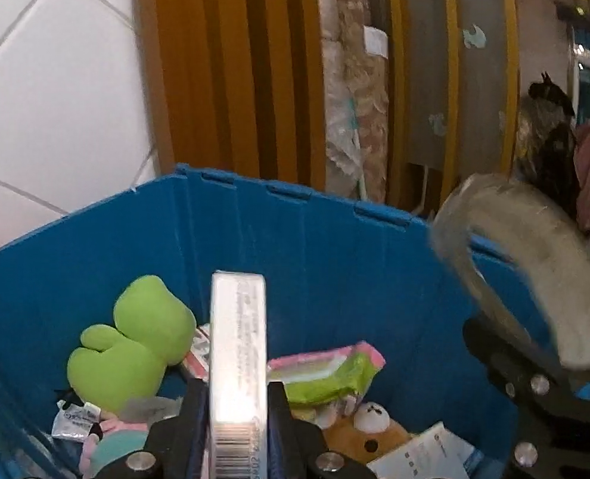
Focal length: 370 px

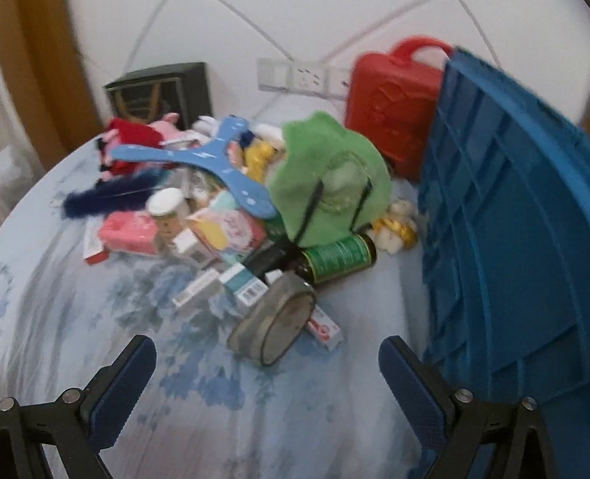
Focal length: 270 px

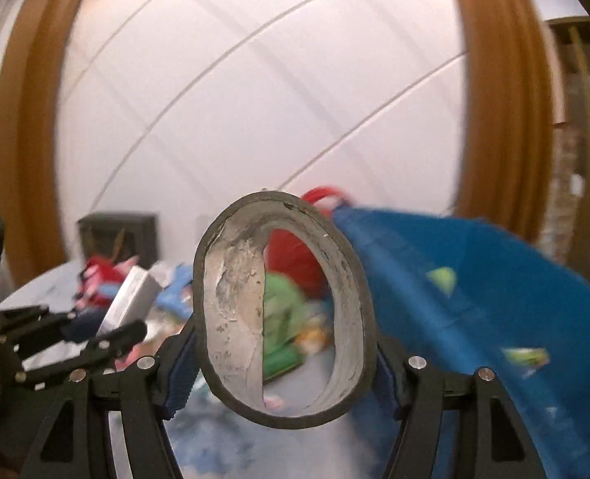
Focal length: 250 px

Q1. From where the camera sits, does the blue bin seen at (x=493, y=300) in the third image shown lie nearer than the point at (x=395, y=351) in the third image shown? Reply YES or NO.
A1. NO

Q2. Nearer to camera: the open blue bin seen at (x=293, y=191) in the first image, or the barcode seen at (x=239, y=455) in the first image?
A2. the barcode

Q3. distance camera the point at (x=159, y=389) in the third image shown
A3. 6.3 centimeters

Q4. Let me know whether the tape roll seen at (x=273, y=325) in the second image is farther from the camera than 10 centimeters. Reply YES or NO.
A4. YES

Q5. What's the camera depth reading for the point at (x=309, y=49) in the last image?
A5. 54.9 centimeters

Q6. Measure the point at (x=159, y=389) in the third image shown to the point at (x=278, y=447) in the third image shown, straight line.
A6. 30.9 centimeters

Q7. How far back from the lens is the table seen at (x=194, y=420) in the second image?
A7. 22.2 centimeters

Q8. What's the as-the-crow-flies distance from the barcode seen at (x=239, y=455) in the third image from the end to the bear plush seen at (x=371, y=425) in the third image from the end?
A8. 26.7 centimeters

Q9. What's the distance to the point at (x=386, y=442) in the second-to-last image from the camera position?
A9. 21.3 centimeters

